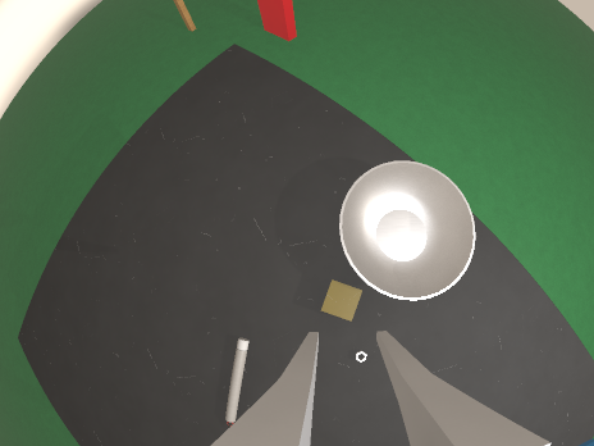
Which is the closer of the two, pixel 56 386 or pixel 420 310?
pixel 420 310

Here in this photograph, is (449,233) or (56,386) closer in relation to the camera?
(449,233)

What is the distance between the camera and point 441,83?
131.9 centimetres

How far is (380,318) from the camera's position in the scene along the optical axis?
1.084 feet

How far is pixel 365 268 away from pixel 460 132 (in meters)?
1.300

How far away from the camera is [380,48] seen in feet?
4.665

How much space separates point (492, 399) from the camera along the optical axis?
0.906ft

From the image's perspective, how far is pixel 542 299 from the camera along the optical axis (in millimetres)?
301

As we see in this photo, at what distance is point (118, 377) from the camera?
0.351 m

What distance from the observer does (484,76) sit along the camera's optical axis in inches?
51.76

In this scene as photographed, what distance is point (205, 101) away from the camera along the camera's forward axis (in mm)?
447

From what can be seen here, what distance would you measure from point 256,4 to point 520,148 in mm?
2031

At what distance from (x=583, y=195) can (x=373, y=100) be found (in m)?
1.433

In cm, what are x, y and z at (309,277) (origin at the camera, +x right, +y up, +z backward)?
(1.5, -7.0, -35.4)

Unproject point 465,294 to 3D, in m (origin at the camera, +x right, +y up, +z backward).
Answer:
(0.228, -0.093, -0.323)

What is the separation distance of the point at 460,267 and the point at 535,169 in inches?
57.15

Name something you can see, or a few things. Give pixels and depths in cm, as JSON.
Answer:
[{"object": "block", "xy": [341, 300], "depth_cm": 32.0}, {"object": "marker", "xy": [236, 381], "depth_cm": 31.8}, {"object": "bowl", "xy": [407, 230], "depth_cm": 35.0}]
